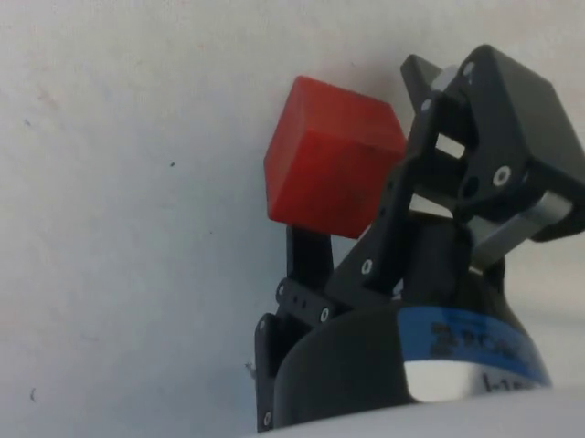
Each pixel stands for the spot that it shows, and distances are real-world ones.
The point at 227,134 and the point at 101,196 are 7.6cm apart.
When the point at 164,353 and the point at 332,79 are compared by camera distance, the farther is the point at 164,353.
The nearer to the camera, of the point at 227,134 and the point at 545,273, is the point at 227,134.
The point at 250,280 appears at a camera distance of 34.0cm.
Going straight from the point at 250,280 to the point at 545,273 covers 18.6cm.
The scene depth at the point at 534,326 is 38.9cm.
